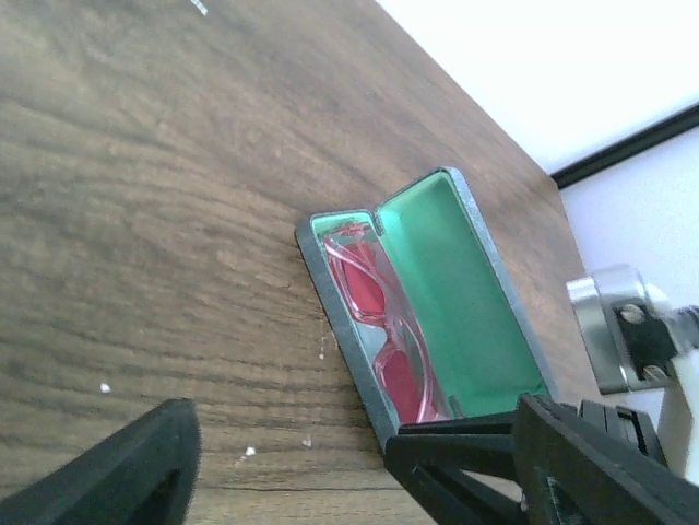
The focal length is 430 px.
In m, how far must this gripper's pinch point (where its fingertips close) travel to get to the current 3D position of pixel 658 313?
0.10

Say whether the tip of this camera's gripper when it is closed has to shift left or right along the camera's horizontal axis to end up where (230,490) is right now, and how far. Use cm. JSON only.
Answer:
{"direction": "left", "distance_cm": 5.3}

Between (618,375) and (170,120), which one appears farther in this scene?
(170,120)

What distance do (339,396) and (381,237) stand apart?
0.370 feet

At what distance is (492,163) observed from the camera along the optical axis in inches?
23.74

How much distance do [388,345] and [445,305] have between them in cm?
4.8

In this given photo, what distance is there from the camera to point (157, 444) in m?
0.08

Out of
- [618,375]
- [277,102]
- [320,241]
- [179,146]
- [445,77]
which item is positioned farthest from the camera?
[445,77]

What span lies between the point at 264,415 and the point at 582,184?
871mm

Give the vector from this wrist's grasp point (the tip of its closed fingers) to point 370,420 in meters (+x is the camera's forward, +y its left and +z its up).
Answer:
(0.153, -0.009, -0.055)

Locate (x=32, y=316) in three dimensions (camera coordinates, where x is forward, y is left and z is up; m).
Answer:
(0.153, 0.116, -0.018)

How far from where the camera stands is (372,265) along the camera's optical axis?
28.5cm

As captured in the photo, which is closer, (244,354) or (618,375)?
(618,375)

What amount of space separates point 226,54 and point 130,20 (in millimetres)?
61

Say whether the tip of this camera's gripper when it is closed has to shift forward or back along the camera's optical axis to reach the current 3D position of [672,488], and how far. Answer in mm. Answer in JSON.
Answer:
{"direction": "back", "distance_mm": 40}

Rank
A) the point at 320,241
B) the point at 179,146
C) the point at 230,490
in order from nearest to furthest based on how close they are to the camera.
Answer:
1. the point at 230,490
2. the point at 179,146
3. the point at 320,241

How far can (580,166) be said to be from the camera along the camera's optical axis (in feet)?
2.81

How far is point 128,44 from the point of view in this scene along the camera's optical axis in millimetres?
227

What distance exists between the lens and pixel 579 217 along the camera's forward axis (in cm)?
85.2

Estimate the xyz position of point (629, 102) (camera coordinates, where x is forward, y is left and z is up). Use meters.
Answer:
(0.721, -0.470, 0.279)

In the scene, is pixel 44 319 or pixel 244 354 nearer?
pixel 44 319

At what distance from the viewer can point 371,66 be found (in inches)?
17.24

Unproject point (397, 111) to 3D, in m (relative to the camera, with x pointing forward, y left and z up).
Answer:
(0.439, -0.044, 0.159)

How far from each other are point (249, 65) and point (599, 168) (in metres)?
0.78

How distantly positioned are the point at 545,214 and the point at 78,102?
0.68m

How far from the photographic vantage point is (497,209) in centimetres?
54.8

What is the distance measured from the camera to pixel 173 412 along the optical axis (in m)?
0.08
